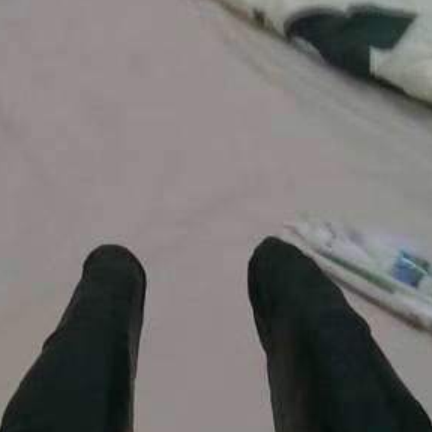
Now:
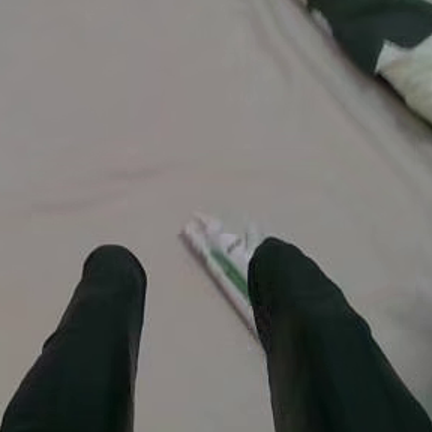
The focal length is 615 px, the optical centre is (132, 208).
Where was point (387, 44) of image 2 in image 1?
[373, 49]
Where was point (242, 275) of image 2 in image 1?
[349, 260]
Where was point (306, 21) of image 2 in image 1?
[289, 49]
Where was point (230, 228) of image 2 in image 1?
[318, 226]
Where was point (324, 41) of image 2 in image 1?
[312, 61]
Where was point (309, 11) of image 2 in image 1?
[290, 39]
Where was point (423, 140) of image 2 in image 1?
[429, 117]
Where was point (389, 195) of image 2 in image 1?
[424, 167]
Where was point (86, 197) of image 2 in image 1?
[185, 238]
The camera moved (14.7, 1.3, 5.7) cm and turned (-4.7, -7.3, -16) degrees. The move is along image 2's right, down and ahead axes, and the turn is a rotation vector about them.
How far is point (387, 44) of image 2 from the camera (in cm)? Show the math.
In image 1: (373, 49)
Lens distortion: small
With the camera's turn undone = (373, 49) rotated by (4.7, 7.3, 16) degrees = (520, 73)
Parallax in x = 520 - 387 = 133 px
Pixels from centre = 520 - 132 = 388 px
Depth = (focal length * move right - pixels from centre * move ahead) / parallax = (615 * 14.7 - 388 * 5.7) / 133 = (9040.5 - 2211.6) / 133 = 6828.9 / 133 = 51.3 cm
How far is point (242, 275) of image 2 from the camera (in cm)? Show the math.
In image 1: (349, 260)
Lens distortion: small
With the camera's turn undone = (349, 260) rotated by (4.7, 7.3, 16) degrees = (421, 283)
Parallax in x = 421 - 242 = 179 px
Pixels from centre = 421 - 132 = 289 px
Depth = (focal length * move right - pixels from centre * move ahead) / parallax = (615 * 14.7 - 289 * 5.7) / 179 = (9040.5 - 1647.3) / 179 = 7393.2 / 179 = 41.3 cm
